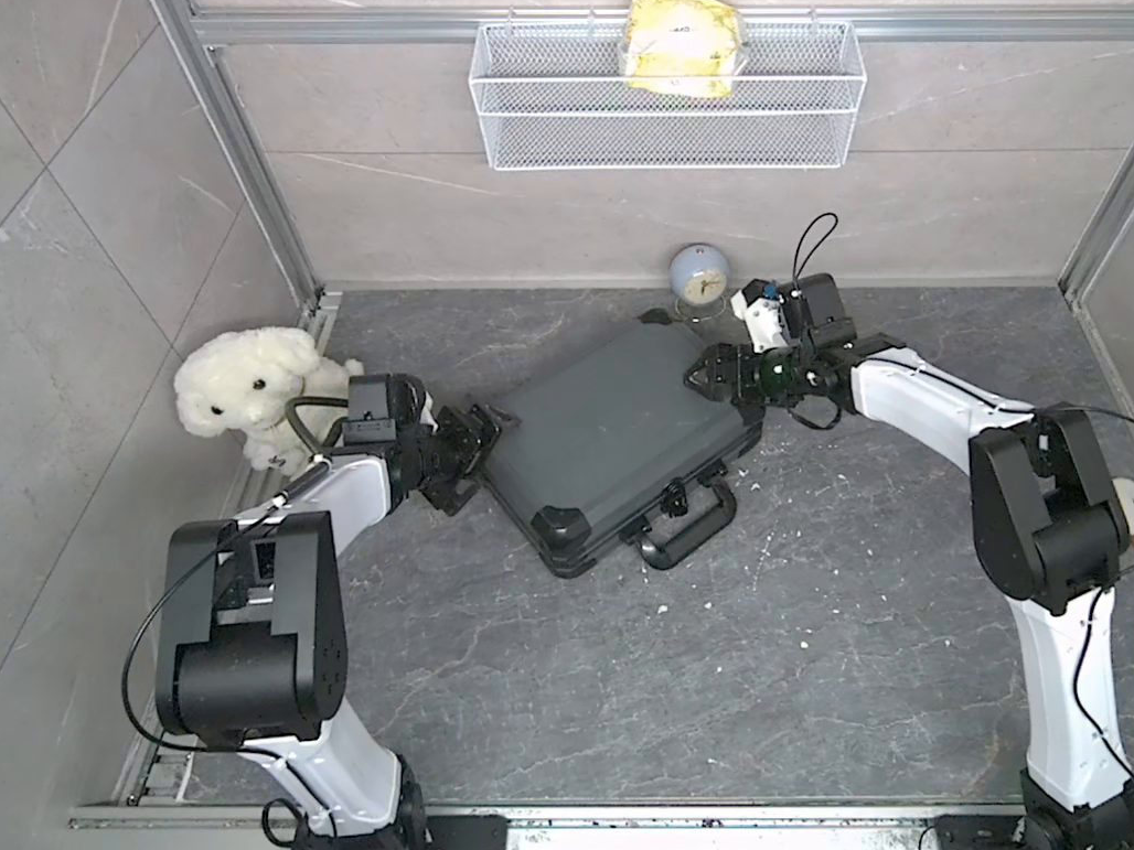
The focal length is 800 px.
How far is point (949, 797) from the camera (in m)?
0.795
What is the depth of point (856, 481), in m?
1.017
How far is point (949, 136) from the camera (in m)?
1.070
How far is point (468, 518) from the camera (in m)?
0.986
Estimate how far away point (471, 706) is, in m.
0.847
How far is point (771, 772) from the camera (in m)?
0.805
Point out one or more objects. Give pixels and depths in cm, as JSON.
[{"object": "white wire mesh basket", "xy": [535, 101], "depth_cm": 90.6}, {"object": "yellow packet in basket", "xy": [680, 45], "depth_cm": 87.7}]
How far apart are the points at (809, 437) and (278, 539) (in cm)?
69.8
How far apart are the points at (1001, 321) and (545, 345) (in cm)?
67.6
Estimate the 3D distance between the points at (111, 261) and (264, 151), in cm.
31.7
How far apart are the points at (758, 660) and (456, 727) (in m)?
0.326
